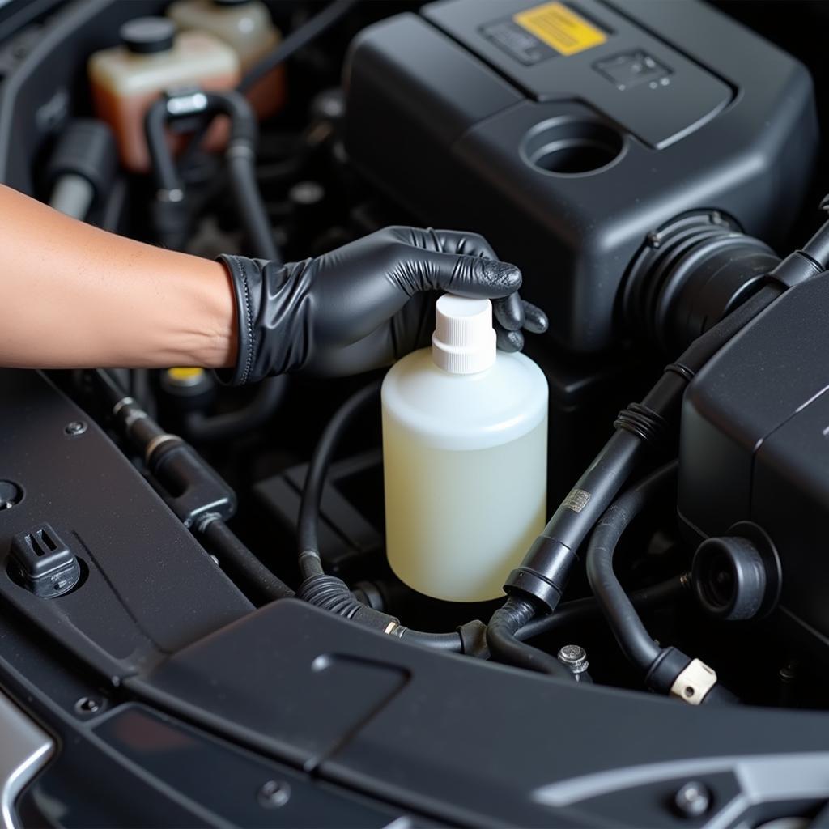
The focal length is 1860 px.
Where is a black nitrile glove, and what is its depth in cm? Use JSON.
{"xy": [366, 302], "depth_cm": 114.7}
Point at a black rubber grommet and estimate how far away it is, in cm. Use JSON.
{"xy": [737, 574], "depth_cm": 97.0}
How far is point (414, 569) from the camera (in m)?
1.151
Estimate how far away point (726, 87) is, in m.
1.238
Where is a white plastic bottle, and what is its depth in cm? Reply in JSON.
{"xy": [464, 458], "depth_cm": 109.6}
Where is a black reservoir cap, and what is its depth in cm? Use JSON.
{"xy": [147, 35], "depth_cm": 151.6}
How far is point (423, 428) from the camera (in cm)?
109.2
